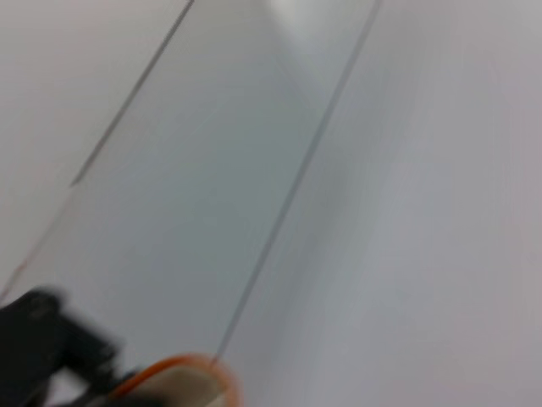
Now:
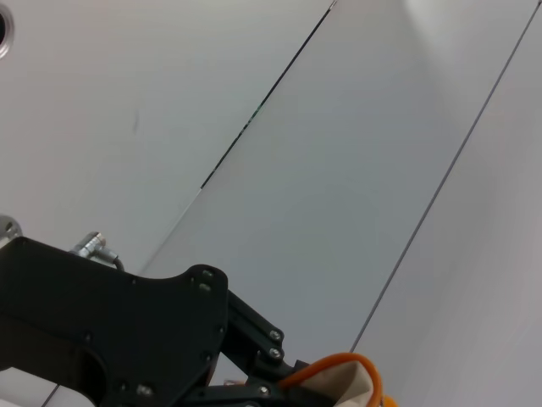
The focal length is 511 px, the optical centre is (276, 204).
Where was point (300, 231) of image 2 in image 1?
[171, 229]
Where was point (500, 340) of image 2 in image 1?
[355, 308]
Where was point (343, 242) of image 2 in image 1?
[213, 235]
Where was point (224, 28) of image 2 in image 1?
[72, 27]
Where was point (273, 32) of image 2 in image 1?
[125, 30]
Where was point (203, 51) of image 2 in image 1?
[51, 52]
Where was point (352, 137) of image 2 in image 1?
[214, 133]
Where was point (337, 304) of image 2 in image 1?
[211, 296]
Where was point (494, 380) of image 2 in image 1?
[352, 344]
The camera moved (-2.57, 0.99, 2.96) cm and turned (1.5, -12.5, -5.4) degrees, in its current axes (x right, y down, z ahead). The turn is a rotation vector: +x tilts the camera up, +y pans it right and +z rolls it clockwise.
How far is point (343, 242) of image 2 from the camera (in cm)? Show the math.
Match in image 1: (213, 235)
Lens distortion: small
Corrected for the turn = (213, 235) rotated by (-1.5, 12.5, 5.4) degrees = (322, 248)
Parallax in x = 322 - 343 = -21 px
Pixels from centre = 322 - 276 = 46 px
Depth = (focal length * move right - pixels from centre * move ahead) / parallax = (511 * (-2.57) - 46 * 2.96) / (-21) = (-1313.27 - 136.16) / (-21) = -1449.43 / (-21) = 69.0 cm
